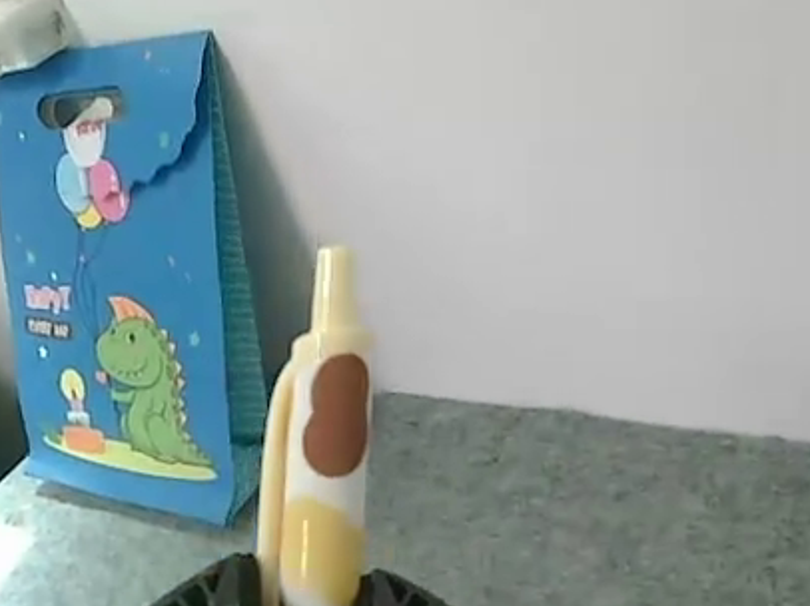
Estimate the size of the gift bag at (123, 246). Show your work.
Real size ≈ 26.1 cm
Edge pixels: (99, 49), (155, 506)
Apparent size = √((155 − 99)² + (506 − 49)²) = 460 px
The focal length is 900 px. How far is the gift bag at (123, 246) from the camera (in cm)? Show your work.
Distance from the camera = focal length × real size / apparent size = 900 × 26.1 / 460 = 51.1 cm
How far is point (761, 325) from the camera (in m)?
0.409
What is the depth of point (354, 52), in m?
0.423
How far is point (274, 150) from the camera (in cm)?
48.7
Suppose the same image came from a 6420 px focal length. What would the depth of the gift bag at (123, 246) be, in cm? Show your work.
Distance from the camera = focal length × real size / apparent size = 6420 × 26.1 / 460 = 364.3 cm
